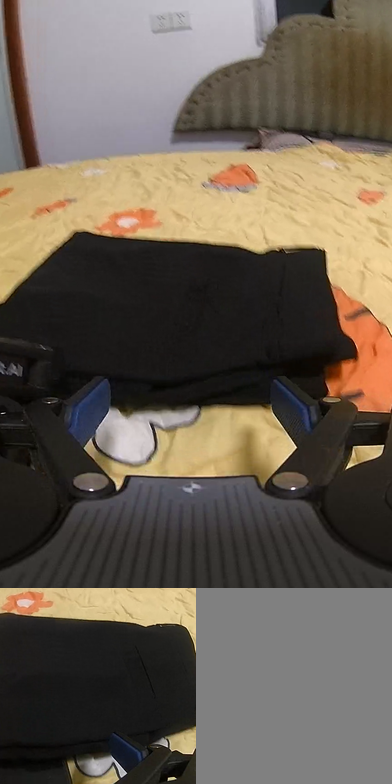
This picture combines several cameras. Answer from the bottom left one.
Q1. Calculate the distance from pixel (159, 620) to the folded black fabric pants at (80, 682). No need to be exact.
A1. 26 centimeters.

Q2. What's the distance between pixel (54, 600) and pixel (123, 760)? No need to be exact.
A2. 35 centimeters.

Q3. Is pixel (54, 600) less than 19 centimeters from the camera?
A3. No.

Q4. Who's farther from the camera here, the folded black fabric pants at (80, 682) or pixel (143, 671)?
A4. Pixel (143, 671).

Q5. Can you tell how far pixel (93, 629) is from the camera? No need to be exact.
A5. 28 centimeters.

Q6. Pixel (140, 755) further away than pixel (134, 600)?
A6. No.

